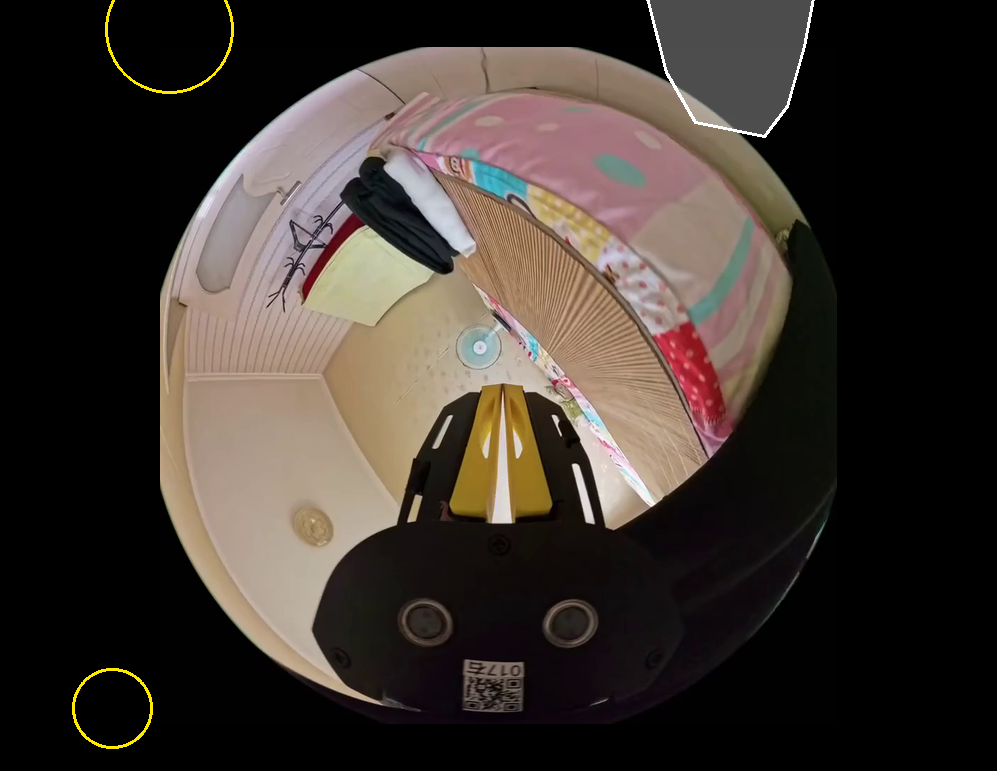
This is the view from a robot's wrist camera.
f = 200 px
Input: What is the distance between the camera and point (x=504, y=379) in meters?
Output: approx. 1.50 m
